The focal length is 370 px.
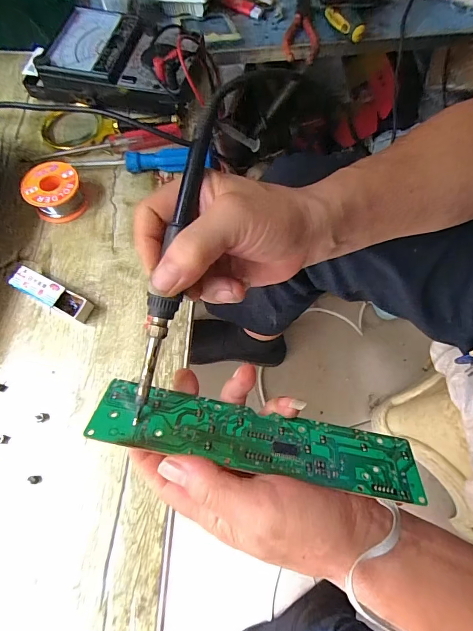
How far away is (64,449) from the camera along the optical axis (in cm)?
29.7

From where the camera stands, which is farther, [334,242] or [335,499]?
[334,242]

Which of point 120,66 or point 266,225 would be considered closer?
point 266,225

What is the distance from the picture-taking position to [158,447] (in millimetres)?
220

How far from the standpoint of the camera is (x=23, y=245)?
364 millimetres

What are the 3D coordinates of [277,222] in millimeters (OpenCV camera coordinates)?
(25, -57, 220)

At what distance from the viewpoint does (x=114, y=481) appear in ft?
0.940

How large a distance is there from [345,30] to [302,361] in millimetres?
589

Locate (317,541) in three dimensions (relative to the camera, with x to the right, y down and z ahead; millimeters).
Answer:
(42, 118, 194)

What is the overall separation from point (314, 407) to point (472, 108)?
60.2 cm

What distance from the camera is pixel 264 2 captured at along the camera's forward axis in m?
0.530

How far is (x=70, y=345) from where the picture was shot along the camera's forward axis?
32.8cm

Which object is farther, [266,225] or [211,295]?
[211,295]

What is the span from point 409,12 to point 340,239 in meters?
0.524

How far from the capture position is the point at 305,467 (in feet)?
0.744

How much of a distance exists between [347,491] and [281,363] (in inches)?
22.75

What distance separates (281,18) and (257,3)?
43 mm

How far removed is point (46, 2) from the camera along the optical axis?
0.489 metres

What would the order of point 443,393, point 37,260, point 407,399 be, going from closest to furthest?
point 37,260 → point 443,393 → point 407,399

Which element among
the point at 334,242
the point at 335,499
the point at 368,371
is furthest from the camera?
the point at 368,371

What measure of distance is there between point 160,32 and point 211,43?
8.2cm

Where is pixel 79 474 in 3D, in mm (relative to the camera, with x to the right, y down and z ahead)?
(-122, 122, 291)

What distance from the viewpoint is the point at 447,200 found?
0.291 metres
